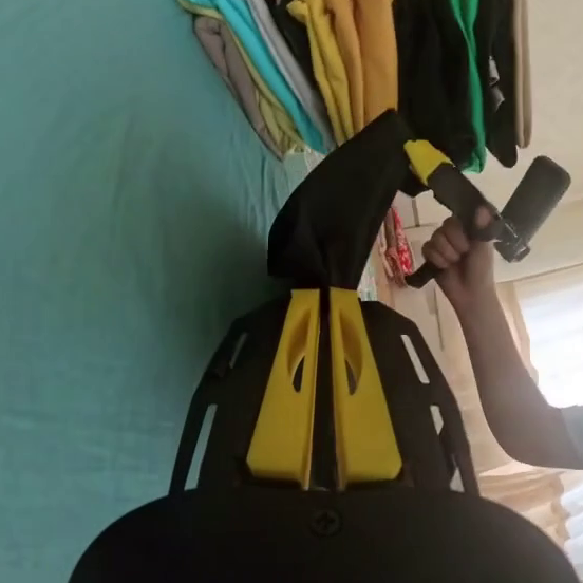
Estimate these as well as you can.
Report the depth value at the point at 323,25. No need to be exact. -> 192 millimeters.
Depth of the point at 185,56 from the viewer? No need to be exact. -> 227 millimeters.
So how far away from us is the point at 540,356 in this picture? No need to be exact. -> 1518 millimeters.
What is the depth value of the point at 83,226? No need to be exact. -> 117 millimeters.
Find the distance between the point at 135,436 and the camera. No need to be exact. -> 113 millimeters.
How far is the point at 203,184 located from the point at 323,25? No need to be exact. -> 170 millimeters.
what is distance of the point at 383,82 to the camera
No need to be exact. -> 239 millimeters.
